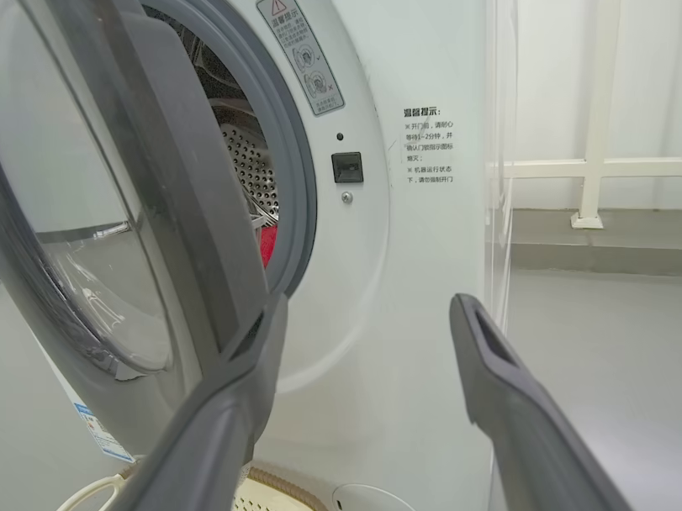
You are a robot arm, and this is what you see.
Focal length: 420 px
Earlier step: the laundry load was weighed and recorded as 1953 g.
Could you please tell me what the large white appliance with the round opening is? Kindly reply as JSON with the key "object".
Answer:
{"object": "washing machine"}
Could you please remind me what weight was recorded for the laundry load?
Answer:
1953 g
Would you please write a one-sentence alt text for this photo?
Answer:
A gripper faces a white front-loading washing machine with its round door standing open.
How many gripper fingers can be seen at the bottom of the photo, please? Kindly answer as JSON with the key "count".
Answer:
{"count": 2}
Estimate how far from the lens the washing machine at [406, 290] is. Roughly is fine.
Answer:
30 cm
